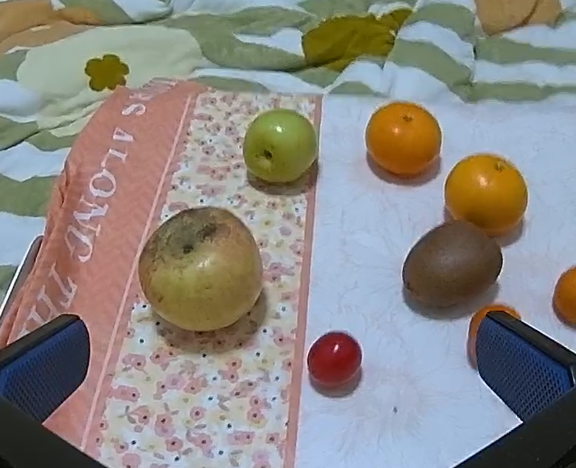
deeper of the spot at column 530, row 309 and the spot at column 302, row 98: the spot at column 302, row 98
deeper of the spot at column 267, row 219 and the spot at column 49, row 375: the spot at column 267, row 219
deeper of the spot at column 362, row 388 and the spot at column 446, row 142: the spot at column 446, row 142
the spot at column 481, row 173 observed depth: 39 centimeters
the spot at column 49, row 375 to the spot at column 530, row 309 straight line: 32 centimeters
